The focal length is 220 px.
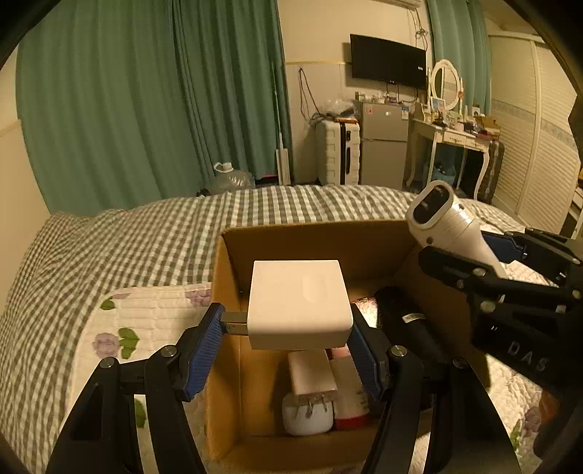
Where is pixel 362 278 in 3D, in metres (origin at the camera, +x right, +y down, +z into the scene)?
(0.102, 0.037, 0.274)

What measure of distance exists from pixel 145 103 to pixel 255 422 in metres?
1.699

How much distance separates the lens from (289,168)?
2100 mm

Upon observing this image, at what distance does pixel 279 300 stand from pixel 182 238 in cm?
31.5

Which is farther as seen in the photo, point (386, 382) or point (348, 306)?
point (348, 306)

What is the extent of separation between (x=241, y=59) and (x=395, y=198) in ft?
6.333

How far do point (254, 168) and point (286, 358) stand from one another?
2102 mm

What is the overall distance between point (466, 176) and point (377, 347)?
8.798 feet

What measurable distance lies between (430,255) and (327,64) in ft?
6.760

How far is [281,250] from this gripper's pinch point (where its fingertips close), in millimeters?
94

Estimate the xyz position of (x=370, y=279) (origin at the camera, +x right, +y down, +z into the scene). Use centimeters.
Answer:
(11.4, 3.9, 27.8)

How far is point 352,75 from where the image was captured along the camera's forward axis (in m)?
1.411

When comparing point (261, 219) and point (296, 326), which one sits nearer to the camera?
point (296, 326)

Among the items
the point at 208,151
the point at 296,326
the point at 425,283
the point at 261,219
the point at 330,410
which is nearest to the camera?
the point at 296,326

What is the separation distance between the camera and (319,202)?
15.59 inches

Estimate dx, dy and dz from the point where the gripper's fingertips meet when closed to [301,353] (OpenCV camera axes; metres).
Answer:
(0.018, 0.066, 0.069)

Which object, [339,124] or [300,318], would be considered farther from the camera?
[339,124]

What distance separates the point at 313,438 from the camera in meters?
0.155

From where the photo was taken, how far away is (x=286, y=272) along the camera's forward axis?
4.60 inches

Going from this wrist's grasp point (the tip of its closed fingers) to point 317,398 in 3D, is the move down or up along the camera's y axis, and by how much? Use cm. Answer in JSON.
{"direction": "down", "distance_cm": 9.5}

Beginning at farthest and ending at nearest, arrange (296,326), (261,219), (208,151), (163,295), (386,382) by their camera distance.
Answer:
(208,151) → (261,219) → (163,295) → (296,326) → (386,382)

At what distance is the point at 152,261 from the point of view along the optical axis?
0.320 meters

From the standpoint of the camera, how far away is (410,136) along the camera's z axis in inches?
64.52

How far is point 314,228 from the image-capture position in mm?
200

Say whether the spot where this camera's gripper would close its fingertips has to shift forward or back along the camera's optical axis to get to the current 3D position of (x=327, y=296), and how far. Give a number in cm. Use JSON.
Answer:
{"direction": "back", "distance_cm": 2.6}

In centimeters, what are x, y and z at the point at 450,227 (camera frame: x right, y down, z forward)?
(9.5, -1.2, 10.1)

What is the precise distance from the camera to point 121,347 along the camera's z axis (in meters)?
0.212
